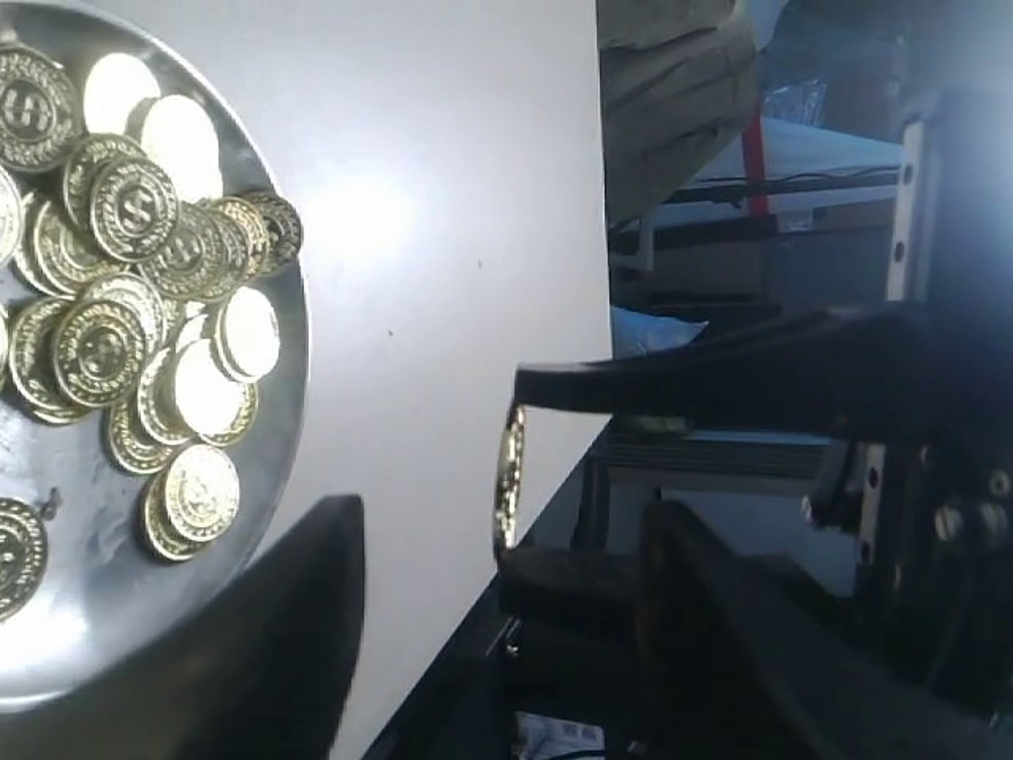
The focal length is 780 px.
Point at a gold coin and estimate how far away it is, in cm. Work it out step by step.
Pixel: (201, 478)
Endpoints: (202, 445), (202, 542)
Span in the image = 542 - 445 = 97 px
True span ≈ 3.5 cm
Distance = focal length * true span / span in the image = 780 * 3.5 / 97 = 28.1 cm
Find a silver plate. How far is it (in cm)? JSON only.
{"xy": [103, 600], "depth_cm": 25.5}
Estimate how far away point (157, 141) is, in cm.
26.4
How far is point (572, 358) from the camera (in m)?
0.764
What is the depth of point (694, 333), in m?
3.609
